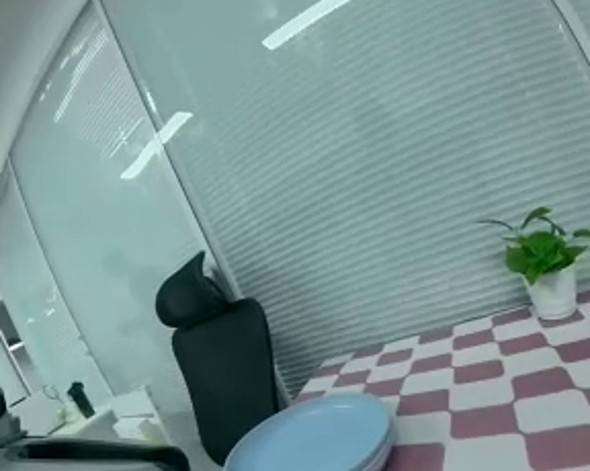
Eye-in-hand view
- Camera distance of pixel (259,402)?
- 71 centimeters
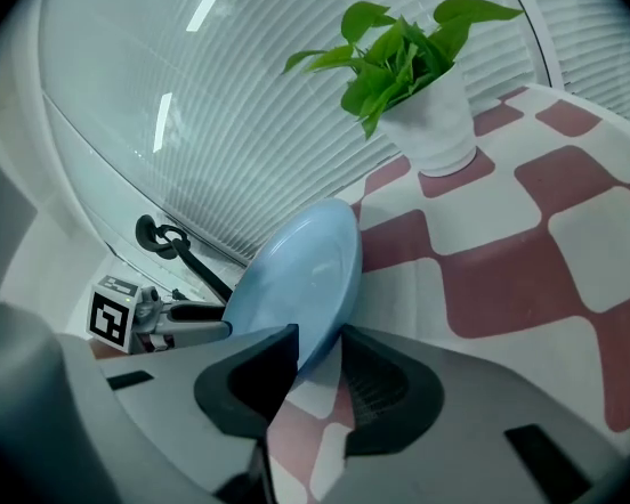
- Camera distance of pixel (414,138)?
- 13 centimeters
